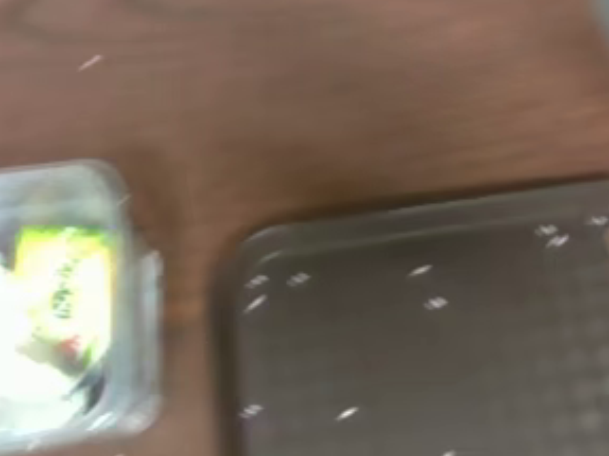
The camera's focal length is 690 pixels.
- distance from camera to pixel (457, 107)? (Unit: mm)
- 461 millimetres
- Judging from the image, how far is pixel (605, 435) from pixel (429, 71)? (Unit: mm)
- 263 millimetres
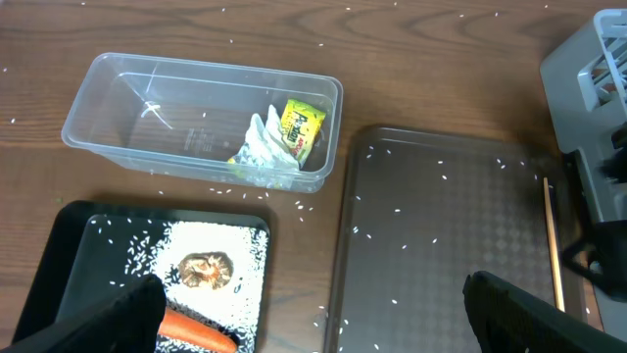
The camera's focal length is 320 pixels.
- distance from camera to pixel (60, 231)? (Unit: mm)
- 393 millimetres
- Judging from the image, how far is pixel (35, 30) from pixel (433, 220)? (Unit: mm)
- 723 millimetres
